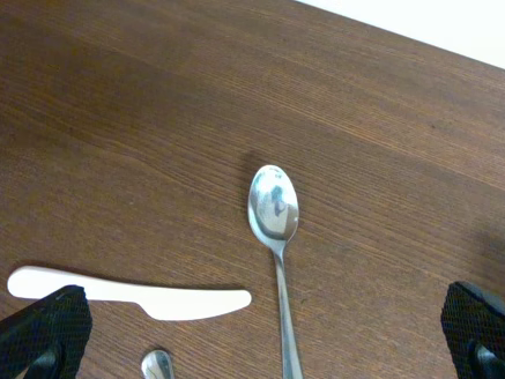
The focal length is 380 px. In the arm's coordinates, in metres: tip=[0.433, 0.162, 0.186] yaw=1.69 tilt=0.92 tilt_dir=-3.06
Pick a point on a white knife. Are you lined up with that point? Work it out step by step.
White knife: pixel (171, 304)
Where the gripper would land if lowered straight down: (251, 340)
Gap right in the picture ≈ -0.061 m
Gap up in the picture ≈ 0.024 m
Picture right, in the arm's axes = (cos(yaw), sin(yaw)) = (cos(1.69), sin(1.69)) = (-0.119, 0.993)
Picture up, in the arm's axes = (-sin(yaw), cos(yaw)) = (-0.993, -0.119)
Move = gap right * picture right + gap up * picture up = -0.061 * (-0.119, 0.993) + 0.024 * (-0.993, -0.119) = (-0.017, -0.063) m
Target = tip + move = (0.433, 0.162) + (-0.017, -0.063) = (0.416, 0.099) m
Distance to move = sqrt((-0.017)^2 + (-0.063)^2) = 0.065 m
Lined up (within 0.02 m)? 0.065 >= 0.02, so no
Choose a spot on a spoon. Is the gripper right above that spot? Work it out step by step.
Spoon: pixel (272, 200)
Where the gripper would land if lowered straight down: (251, 340)
Gap right in the picture ≈ 0.012 m
Gap up in the picture ≈ 0.101 m
Picture right, in the arm's axes = (cos(yaw), sin(yaw)) = (cos(1.69), sin(1.69)) = (-0.119, 0.993)
Picture up, in the arm's axes = (-sin(yaw), cos(yaw)) = (-0.993, -0.119)
Move = gap right * picture right + gap up * picture up = 0.012 * (-0.119, 0.993) + 0.101 * (-0.993, -0.119) = (-0.102, 0.000) m
Target = tip + move = (0.433, 0.162) + (-0.102, 0.000) = (0.331, 0.162) m
Distance to move = sqrt((-0.102)^2 + 0.000^2) = 0.102 m
Lined up (within 0.02 m)? 0.102 >= 0.02, so no
